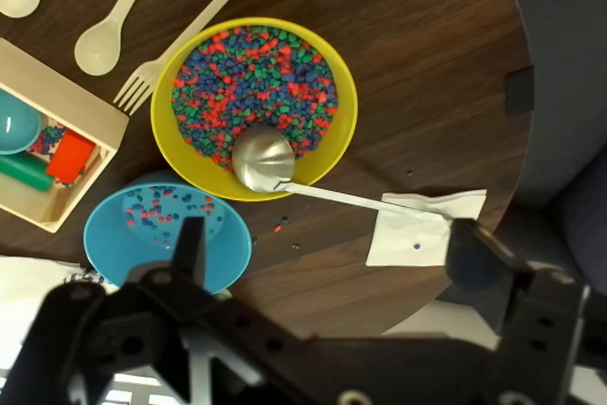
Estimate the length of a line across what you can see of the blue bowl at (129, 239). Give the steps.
Real span ~ 16.5 cm
Edges: (85, 224), (250, 236)
Span in the image = sqrt((250 - 85)**2 + (236 - 224)**2) = 165 px
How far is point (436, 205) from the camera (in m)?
0.522
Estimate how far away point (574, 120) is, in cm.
116.9
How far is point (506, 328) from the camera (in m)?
0.090
